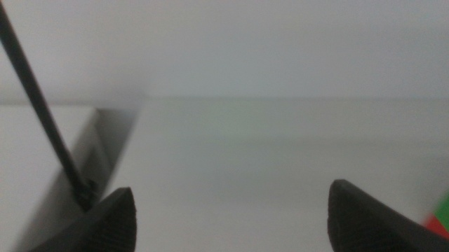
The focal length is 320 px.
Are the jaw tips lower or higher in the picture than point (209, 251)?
Higher

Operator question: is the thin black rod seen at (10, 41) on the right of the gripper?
No

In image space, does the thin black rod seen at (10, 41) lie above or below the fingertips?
Above

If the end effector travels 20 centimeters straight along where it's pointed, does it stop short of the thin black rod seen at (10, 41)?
Yes

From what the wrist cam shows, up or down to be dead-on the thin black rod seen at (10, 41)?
Up

